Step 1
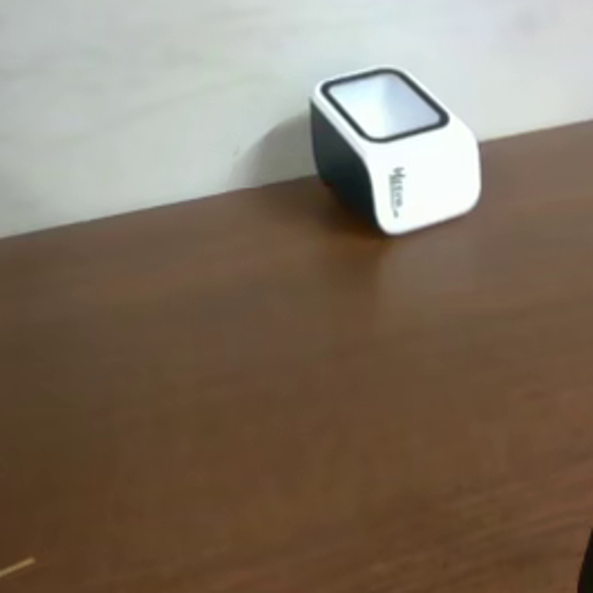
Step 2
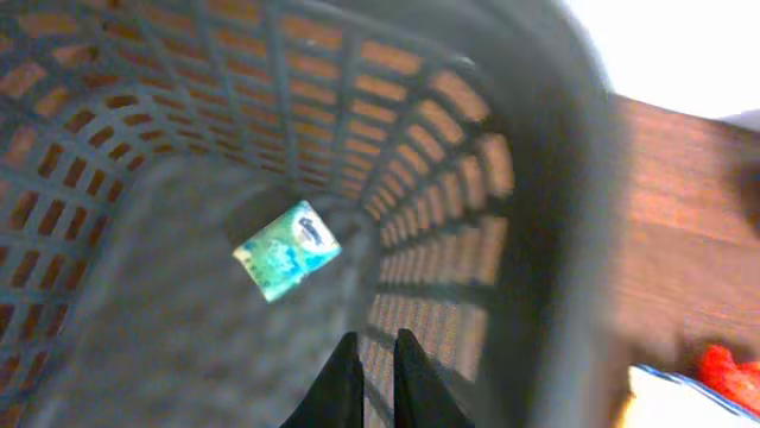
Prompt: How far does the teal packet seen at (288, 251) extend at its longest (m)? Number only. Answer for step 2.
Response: 0.071

